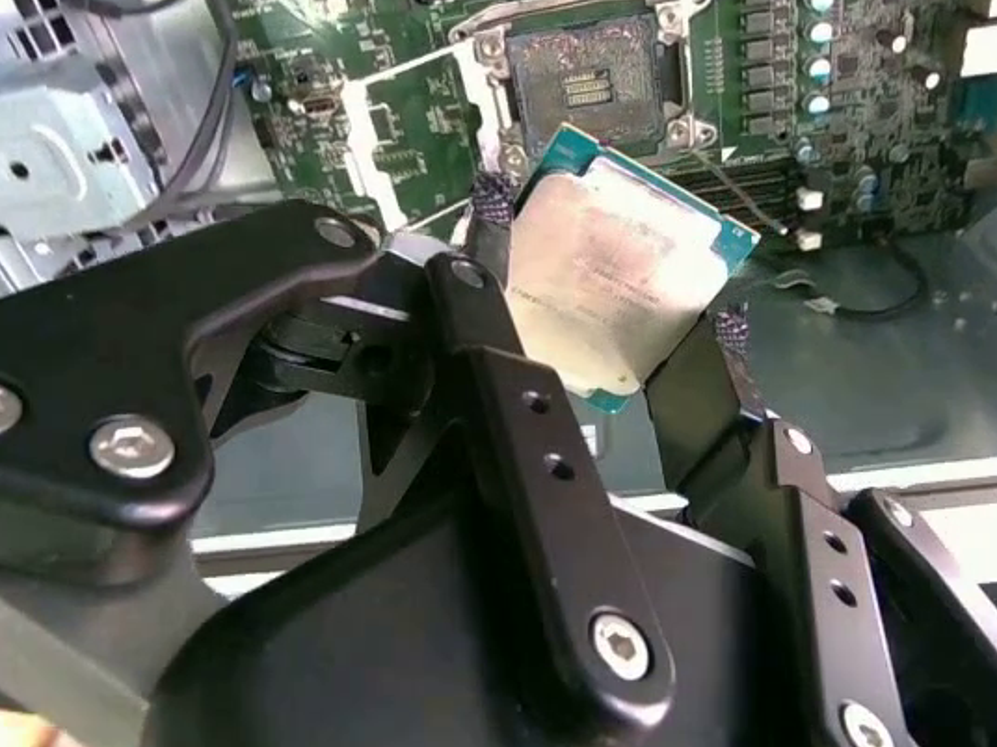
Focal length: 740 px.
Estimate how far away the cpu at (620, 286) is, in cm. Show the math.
Real size: about 4.2 cm
Edges: (512, 222), (690, 327)
Size in pixels = sqrt((690 - 512)^2 + (327 - 222)^2) = 207 px
Distance from the camera = focal length * real size / size in pixels = 740 * 4.2 / 207 = 15.0 cm
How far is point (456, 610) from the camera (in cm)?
6.5
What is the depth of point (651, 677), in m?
0.061
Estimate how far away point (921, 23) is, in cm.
28.4
